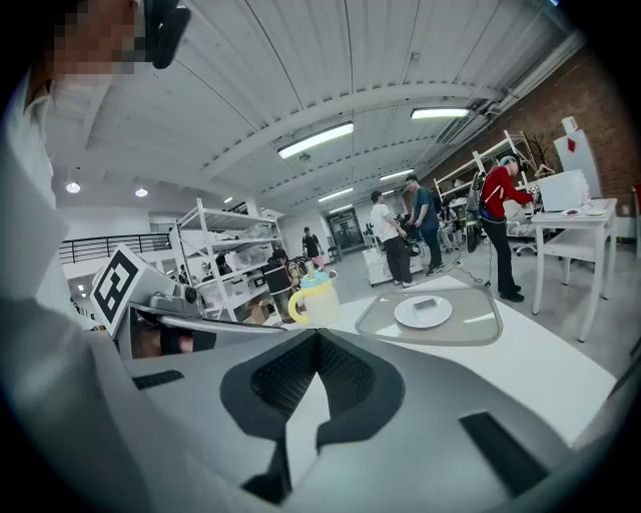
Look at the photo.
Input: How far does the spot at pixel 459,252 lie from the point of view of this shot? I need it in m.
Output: Roughly 2.505 m.
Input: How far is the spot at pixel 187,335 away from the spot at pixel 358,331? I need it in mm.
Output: I get 396 mm.
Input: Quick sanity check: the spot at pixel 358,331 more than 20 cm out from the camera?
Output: yes
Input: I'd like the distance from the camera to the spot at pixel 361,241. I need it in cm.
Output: Estimated at 515.6 cm.
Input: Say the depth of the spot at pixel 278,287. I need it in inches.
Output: About 22.0 in.
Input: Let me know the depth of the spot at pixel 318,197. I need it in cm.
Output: It's 515.2 cm away.
